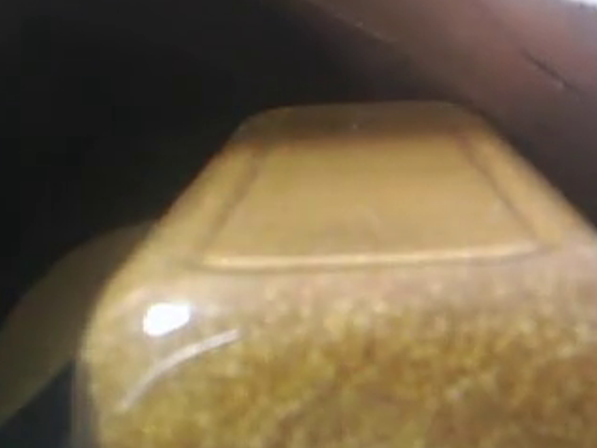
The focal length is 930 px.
what depth is pixel 12,38 at
No need to be exact. Reply in plain English.
Answer:
The camera's distance to pixel 12,38 comes out to 9 inches.
distance pixel 263,93 and pixel 518,70
No need to be exact. Reply in plain English.
Answer:
The vector from pixel 263,93 to pixel 518,70 has a length of 5 inches.
Estimate the camera's range to pixel 233,116. No need to be exact. Reply in plain English.
Answer:
From the viewpoint of this photo, pixel 233,116 is 10 inches away.
Say how far pixel 12,38 is from pixel 48,188. No need to be exact. Reply in plain English.
Answer:
The Euclidean distance from pixel 12,38 to pixel 48,188 measures 2 inches.
Depth reading at pixel 23,51? No need to be exact. Reply in plain English.
Answer:
Along the camera's viewing axis, pixel 23,51 is 9 inches out.
Pixel 518,70: less than 13 inches from camera? Yes or no?
Answer:
Yes.
